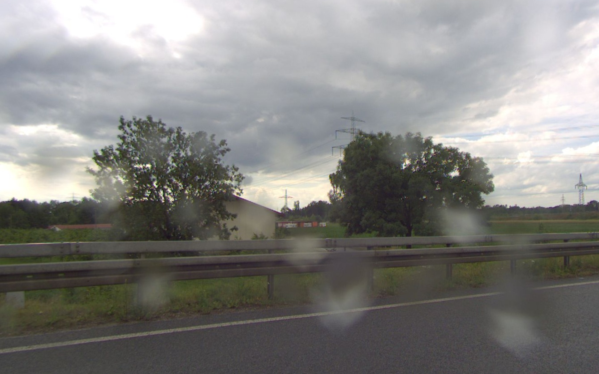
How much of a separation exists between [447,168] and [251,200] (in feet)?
139

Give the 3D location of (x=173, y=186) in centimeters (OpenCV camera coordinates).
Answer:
(-786, -1, 2763)

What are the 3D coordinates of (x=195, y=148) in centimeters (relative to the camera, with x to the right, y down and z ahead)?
(-621, -223, 2649)

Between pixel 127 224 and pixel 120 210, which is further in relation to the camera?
pixel 127 224

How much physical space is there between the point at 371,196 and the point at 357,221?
14.1 ft

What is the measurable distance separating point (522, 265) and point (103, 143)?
24.9 m

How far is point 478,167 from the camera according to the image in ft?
110

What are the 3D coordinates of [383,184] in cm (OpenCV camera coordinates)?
(627, -15, 3288)

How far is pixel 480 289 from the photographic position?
769 centimetres

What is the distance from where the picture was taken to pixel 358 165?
35293mm

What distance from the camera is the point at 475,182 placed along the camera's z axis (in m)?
31.6

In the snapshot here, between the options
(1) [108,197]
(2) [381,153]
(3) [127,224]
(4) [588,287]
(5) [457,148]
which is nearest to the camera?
(4) [588,287]

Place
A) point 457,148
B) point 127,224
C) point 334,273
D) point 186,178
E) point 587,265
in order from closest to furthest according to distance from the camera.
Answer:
point 334,273, point 587,265, point 186,178, point 127,224, point 457,148

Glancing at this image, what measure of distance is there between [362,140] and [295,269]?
96.0 ft

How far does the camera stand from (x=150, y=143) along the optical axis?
2637 cm

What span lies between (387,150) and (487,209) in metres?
9.50

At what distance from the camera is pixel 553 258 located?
11.1 metres

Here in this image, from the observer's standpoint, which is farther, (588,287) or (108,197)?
(108,197)

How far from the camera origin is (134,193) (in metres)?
26.2

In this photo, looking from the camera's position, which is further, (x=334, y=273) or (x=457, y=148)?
(x=457, y=148)

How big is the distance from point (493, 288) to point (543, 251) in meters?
3.19

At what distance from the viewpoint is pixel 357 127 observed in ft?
120

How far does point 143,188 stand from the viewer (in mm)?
24379
